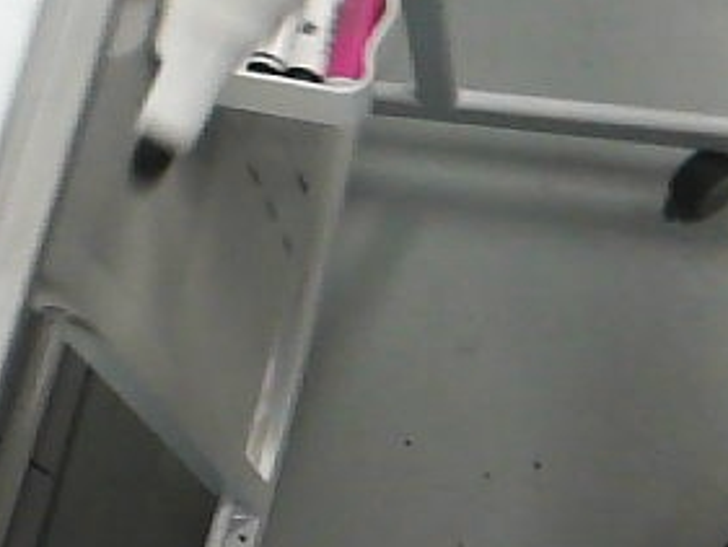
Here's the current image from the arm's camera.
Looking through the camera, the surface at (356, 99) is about 47.9 cm away.
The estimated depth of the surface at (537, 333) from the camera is 114.2 cm.
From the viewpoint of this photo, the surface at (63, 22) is 32.3 cm away.
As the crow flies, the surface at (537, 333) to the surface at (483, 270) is 7.7 cm.
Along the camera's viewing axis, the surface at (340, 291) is 117.7 cm out.
